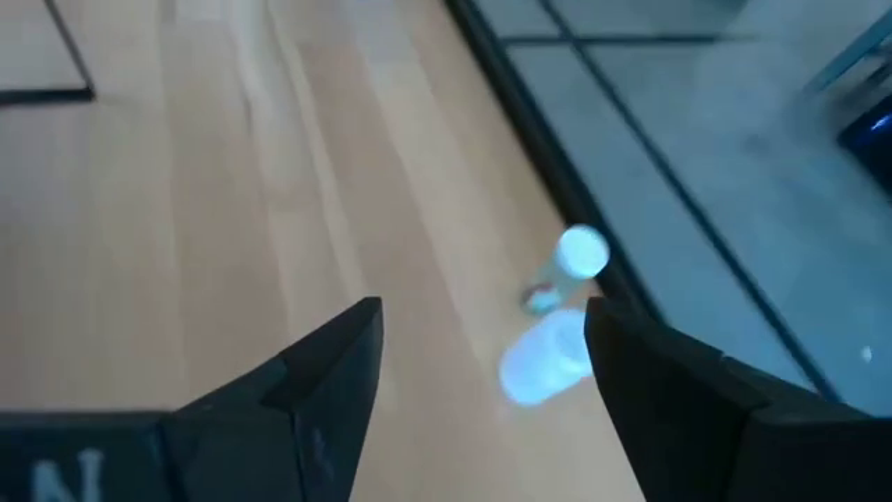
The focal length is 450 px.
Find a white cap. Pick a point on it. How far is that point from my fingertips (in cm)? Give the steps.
Where the fingertips would meet: at (488, 326), depth ≈ 10.9 cm
White cap: at (580, 251), depth ≈ 23.3 cm
Ahead = object depth − fingertip depth = 23.3 − 10.9 = 12.4 cm
Right of the fingertips ≈ 5.9 cm
Down from the fingertips ≈ -1.7 cm
Distance = √(ahead² + right² + down²) = √(12.4² + 5.9² + (-1.7)²) = 13.8 cm
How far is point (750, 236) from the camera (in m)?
1.666
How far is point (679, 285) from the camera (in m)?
1.453
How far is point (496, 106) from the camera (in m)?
0.369
